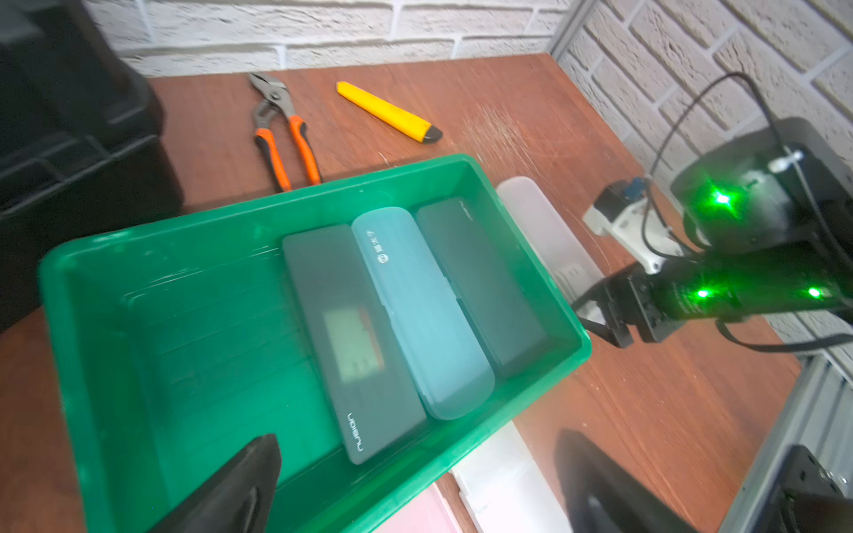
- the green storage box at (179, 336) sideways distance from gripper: Left: 7.9 inches
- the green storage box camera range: 9.7 inches
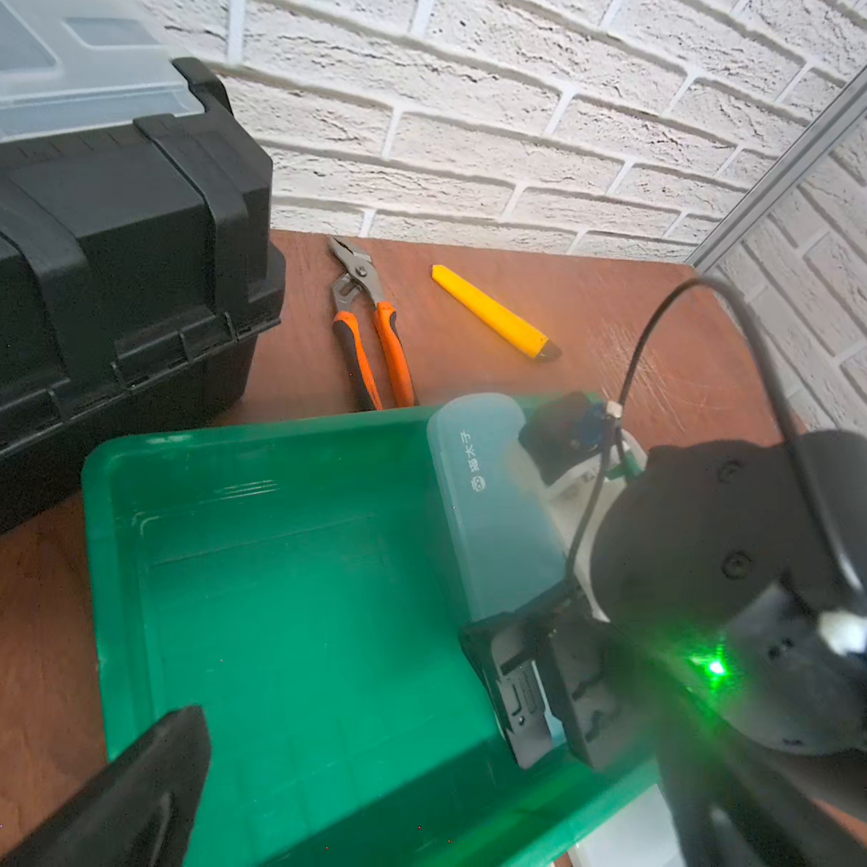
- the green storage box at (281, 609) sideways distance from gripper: Left: 3.7 inches
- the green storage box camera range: 11.5 inches
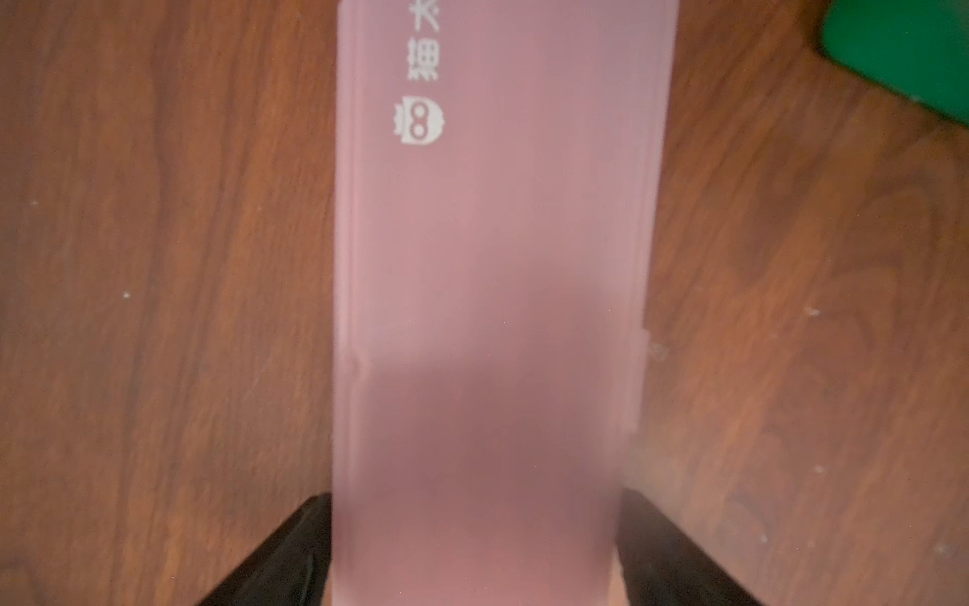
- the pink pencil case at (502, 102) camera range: 3.3 inches
